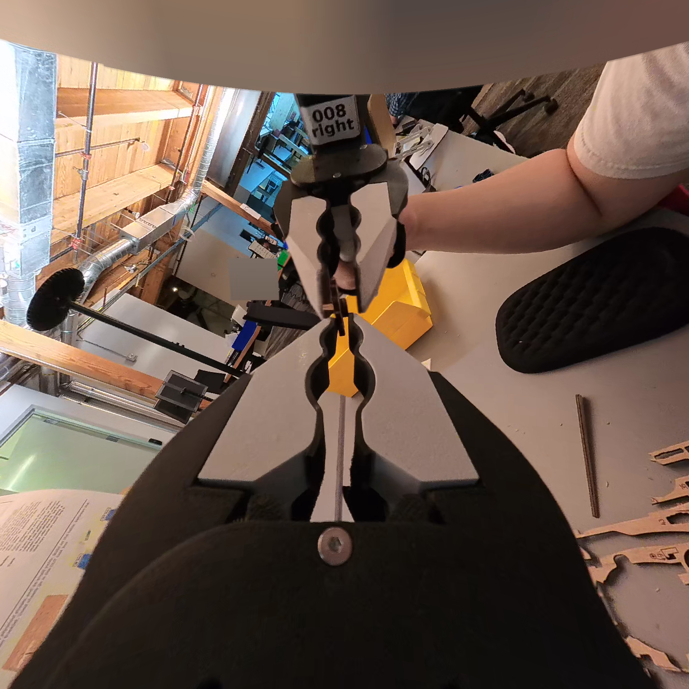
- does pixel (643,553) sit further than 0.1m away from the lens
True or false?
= true
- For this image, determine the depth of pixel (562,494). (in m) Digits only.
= 0.260
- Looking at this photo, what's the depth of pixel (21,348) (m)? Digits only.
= 2.363
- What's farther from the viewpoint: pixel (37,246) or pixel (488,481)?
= pixel (37,246)
